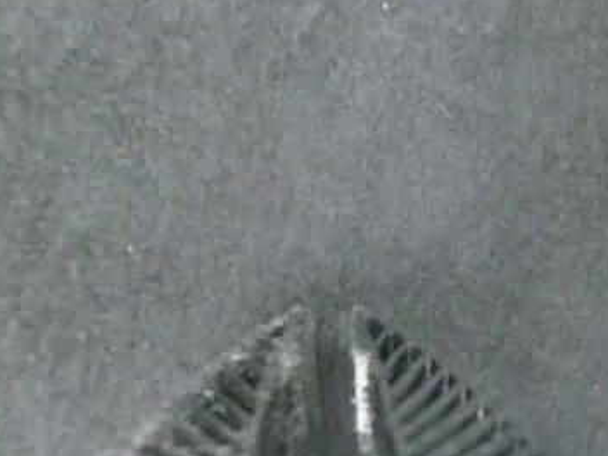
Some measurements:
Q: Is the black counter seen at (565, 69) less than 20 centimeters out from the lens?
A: yes
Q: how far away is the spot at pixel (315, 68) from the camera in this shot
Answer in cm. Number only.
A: 13.1
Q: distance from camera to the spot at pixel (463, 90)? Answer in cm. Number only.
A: 13.3
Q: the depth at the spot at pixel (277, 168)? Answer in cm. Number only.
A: 13.1
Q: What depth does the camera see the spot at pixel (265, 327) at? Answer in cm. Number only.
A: 12.9
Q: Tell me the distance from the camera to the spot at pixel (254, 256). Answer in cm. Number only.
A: 13.3
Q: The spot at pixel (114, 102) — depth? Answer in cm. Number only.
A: 12.9
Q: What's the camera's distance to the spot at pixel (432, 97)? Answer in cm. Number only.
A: 13.2
